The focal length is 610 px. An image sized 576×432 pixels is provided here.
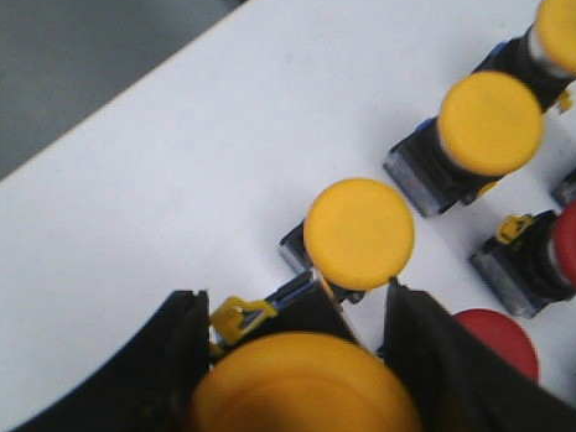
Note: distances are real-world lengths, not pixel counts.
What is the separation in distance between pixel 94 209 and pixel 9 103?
85.4cm

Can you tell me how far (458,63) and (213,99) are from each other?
124 millimetres

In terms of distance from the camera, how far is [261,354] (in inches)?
4.03

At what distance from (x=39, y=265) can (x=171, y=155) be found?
7.4cm

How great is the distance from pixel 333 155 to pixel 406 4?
0.295ft

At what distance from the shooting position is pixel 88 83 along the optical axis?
1.035m

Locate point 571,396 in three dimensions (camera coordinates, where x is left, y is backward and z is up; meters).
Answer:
(-0.128, -0.278, -0.081)

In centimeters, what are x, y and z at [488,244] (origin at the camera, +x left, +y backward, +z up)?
(-8.9, -26.9, -1.3)

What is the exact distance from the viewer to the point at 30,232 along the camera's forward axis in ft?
0.872

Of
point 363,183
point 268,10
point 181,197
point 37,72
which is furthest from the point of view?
point 37,72

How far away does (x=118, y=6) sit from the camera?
3.496ft

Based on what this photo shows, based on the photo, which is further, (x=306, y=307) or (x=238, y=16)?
(x=238, y=16)

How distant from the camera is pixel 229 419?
9.7cm

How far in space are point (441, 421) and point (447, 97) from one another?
0.490 feet

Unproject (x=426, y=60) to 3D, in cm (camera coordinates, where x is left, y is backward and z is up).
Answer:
(-7.0, -30.2, 7.8)

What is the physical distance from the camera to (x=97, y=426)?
0.242ft

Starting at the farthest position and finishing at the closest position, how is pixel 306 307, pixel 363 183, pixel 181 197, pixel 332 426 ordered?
pixel 181 197, pixel 363 183, pixel 306 307, pixel 332 426

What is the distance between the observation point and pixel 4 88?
101.8 centimetres

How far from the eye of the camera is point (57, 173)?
27.1 cm

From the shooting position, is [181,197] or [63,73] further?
[63,73]

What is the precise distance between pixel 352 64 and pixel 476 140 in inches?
4.02

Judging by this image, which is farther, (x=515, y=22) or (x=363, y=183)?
(x=515, y=22)

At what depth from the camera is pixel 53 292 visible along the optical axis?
262 mm
